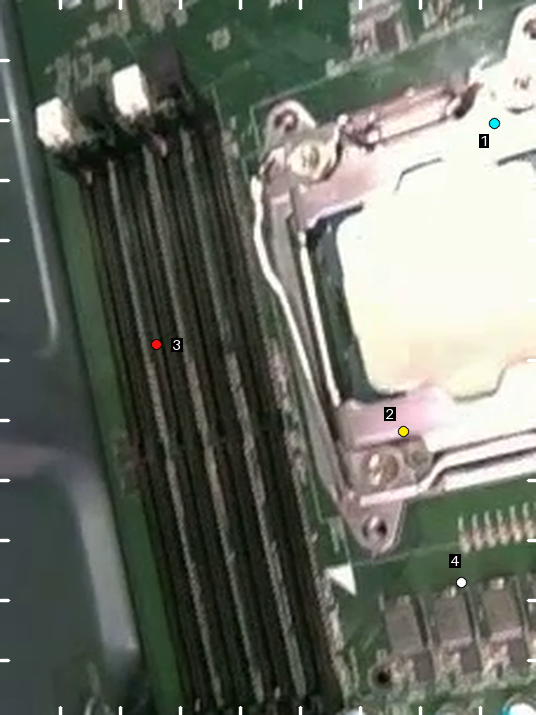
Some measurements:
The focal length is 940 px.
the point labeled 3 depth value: 222 millimetres
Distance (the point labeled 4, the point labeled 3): 89 millimetres
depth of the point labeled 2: 196 millimetres
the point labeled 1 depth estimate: 198 millimetres
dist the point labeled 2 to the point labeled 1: 65 millimetres
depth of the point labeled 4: 194 millimetres
